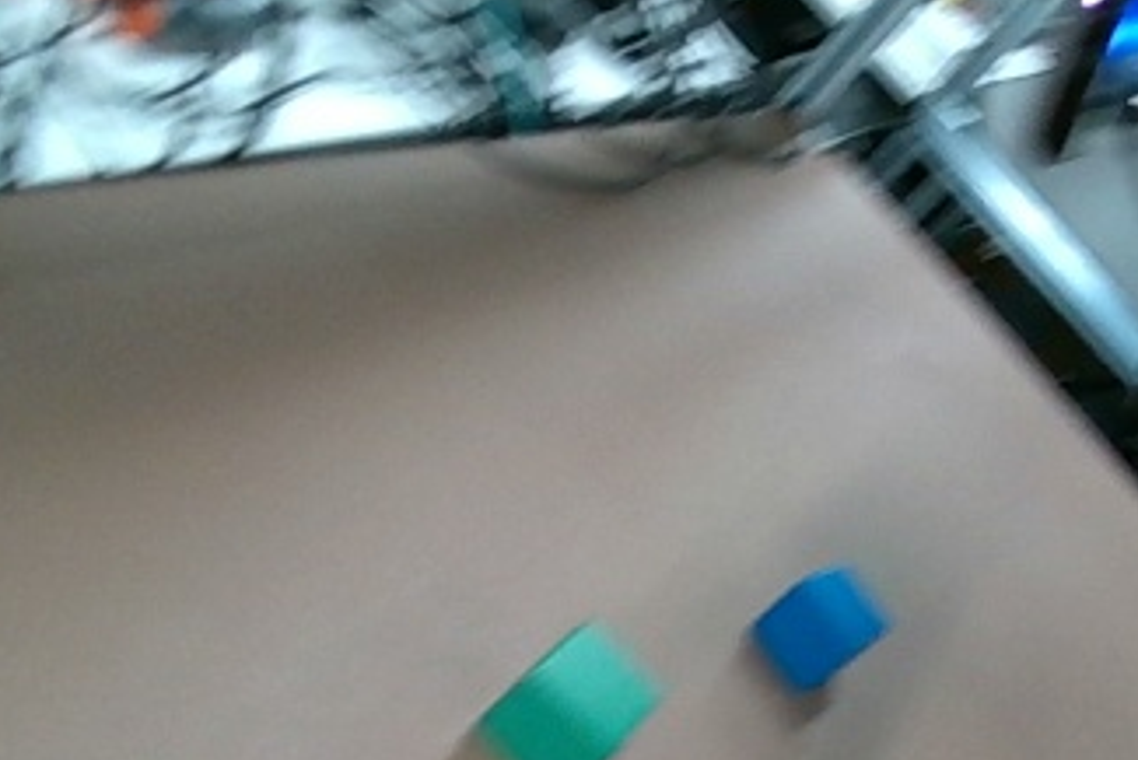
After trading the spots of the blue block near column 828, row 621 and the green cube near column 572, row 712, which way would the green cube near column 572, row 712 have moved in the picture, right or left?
right
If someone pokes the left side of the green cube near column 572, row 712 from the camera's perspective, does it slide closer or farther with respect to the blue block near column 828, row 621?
closer
